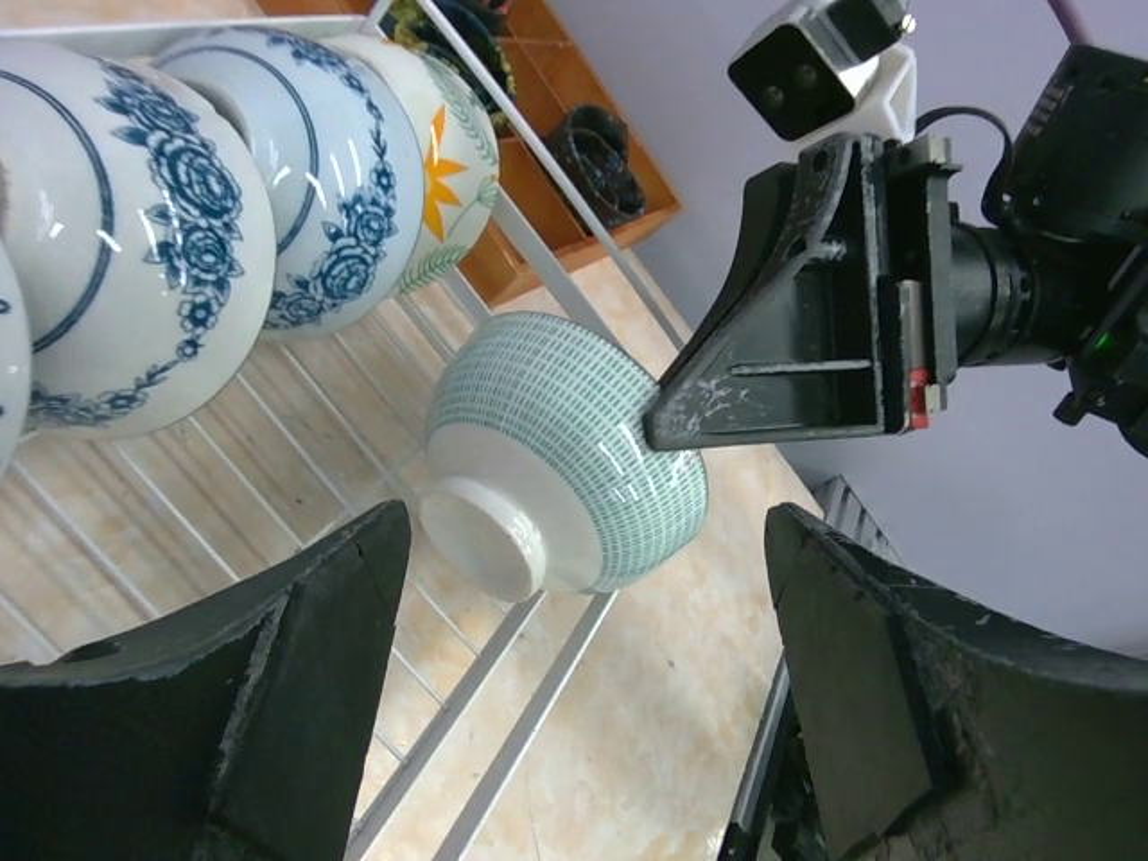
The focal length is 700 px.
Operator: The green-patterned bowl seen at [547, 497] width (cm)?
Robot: 9.5 cm.
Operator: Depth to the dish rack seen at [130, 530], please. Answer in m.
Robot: 0.269 m.
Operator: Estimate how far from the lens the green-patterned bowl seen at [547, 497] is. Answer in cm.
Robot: 21.9 cm.
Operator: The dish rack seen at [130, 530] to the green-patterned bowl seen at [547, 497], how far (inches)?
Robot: 6.8 in.
